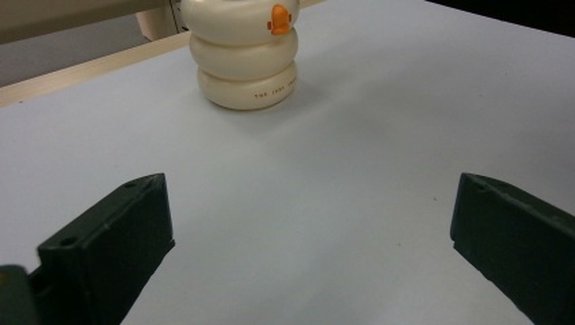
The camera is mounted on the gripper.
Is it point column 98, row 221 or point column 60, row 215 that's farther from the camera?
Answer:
point column 60, row 215
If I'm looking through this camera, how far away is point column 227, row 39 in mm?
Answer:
240
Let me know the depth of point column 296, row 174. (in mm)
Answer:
240
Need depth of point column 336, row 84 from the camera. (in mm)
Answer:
333
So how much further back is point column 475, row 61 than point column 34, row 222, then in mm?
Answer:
162
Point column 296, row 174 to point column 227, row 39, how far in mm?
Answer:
124
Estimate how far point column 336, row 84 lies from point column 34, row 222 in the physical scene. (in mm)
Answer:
297
